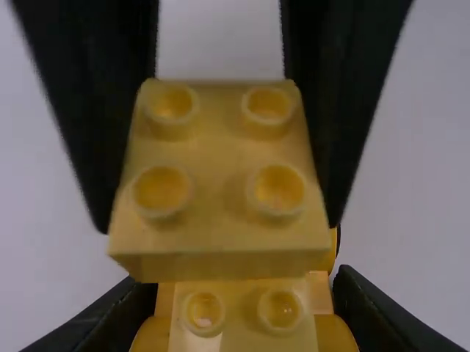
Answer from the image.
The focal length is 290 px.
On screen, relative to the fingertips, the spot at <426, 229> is higher.
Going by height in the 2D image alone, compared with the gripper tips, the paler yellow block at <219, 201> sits higher.
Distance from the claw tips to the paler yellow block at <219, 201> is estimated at 55 millimetres.
